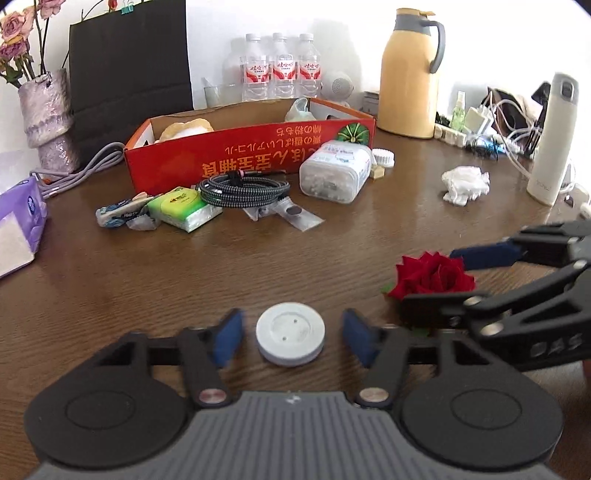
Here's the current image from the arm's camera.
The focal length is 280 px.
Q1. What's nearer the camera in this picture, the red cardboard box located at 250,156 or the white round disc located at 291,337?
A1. white round disc

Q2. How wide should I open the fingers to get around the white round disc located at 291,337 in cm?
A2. 3.9

